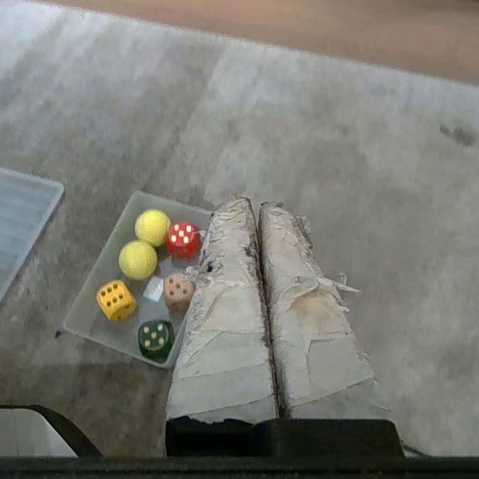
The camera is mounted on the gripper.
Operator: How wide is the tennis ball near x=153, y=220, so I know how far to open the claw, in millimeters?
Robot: 61 millimeters
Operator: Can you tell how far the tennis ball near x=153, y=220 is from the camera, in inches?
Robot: 29.8 inches
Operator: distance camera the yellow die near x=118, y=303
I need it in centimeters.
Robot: 69.7 centimeters
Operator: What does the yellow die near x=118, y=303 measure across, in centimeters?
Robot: 5.3 centimeters
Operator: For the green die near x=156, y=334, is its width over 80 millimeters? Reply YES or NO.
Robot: NO
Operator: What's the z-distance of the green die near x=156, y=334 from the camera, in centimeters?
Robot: 66.6 centimeters
